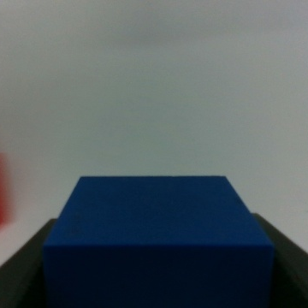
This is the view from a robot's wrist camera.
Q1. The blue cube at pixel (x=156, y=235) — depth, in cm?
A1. 10.1 centimeters

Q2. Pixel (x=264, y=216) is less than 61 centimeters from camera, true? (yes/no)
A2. Yes

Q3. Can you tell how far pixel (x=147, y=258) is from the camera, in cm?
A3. 9.5 centimeters

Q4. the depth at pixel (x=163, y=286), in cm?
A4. 9.7 centimeters

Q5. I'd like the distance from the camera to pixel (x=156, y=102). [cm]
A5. 26.7 centimeters

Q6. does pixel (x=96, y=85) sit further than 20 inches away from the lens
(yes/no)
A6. No

